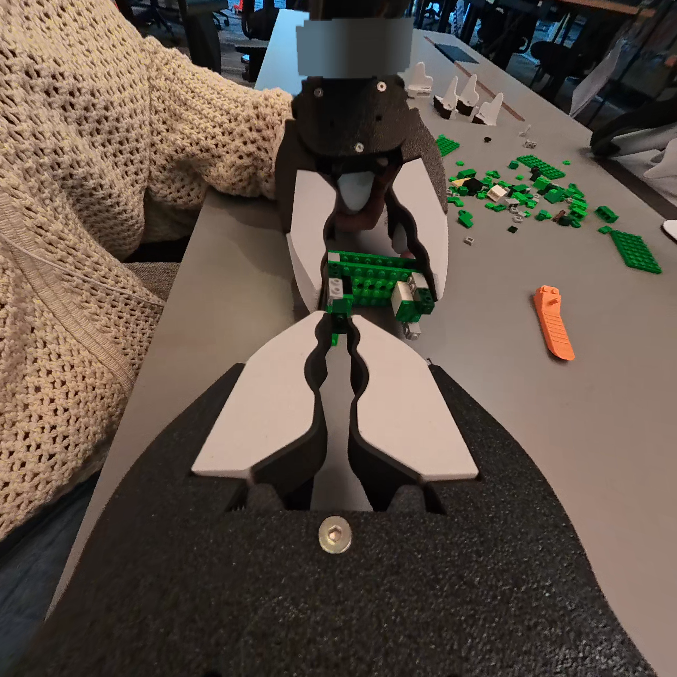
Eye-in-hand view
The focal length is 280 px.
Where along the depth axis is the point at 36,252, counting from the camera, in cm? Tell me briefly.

The point at 36,252 sits 18.6 centimetres from the camera.

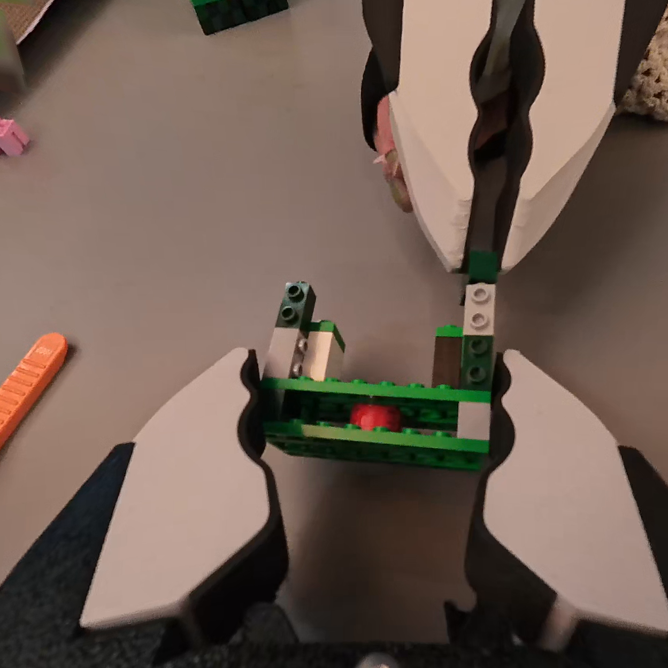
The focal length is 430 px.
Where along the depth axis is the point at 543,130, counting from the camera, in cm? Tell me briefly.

The point at 543,130 sits 12.5 centimetres from the camera.

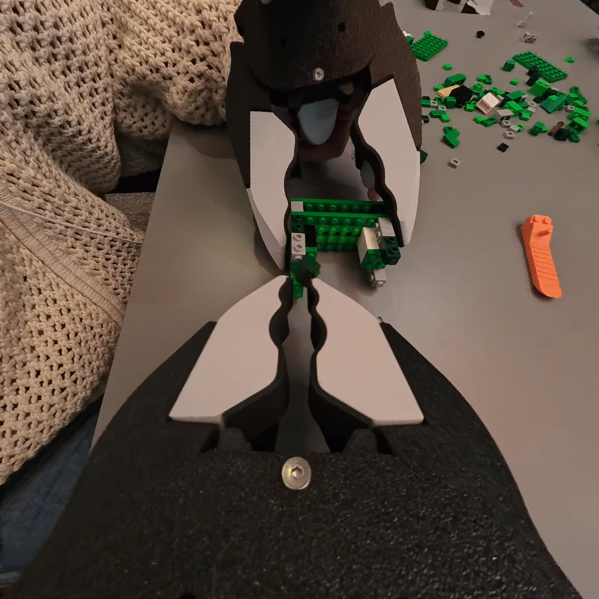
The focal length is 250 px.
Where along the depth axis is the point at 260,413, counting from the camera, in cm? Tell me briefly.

The point at 260,413 sits 6.8 centimetres from the camera.

